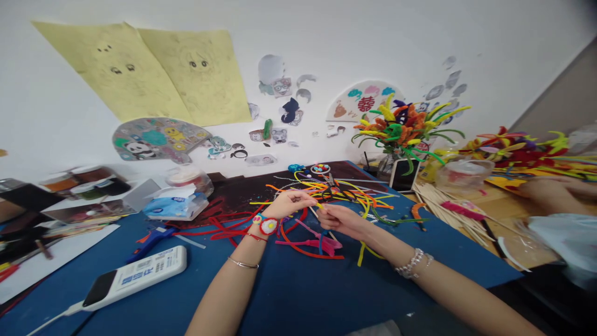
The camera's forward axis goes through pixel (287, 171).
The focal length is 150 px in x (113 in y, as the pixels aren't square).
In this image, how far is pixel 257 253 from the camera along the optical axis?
266 mm

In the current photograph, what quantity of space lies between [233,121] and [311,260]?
58.9cm

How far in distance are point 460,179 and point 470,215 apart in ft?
0.51

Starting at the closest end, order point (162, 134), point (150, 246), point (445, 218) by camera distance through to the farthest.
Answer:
point (150, 246) < point (445, 218) < point (162, 134)

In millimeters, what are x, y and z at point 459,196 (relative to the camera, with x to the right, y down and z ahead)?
(610, 117, 524)

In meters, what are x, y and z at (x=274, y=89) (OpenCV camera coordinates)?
(-0.042, -0.359, 0.488)

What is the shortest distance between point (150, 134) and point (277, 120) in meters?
0.45

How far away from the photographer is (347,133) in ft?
2.12

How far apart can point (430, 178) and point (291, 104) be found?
2.196 ft

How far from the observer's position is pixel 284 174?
0.66 metres

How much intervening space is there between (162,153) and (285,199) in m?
0.56

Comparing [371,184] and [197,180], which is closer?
[197,180]

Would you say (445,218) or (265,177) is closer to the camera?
(445,218)

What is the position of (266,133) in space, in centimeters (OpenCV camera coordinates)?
(-8.1, -19.1, 56.6)

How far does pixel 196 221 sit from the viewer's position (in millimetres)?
442

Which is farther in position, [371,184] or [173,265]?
[371,184]

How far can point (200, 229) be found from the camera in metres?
0.41

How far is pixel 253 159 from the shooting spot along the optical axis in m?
0.65

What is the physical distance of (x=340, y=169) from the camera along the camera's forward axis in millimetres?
653

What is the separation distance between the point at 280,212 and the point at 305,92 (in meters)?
0.53

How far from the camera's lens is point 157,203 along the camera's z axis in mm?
436

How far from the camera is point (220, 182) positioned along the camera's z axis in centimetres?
66.1

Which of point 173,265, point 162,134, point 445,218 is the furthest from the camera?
point 162,134
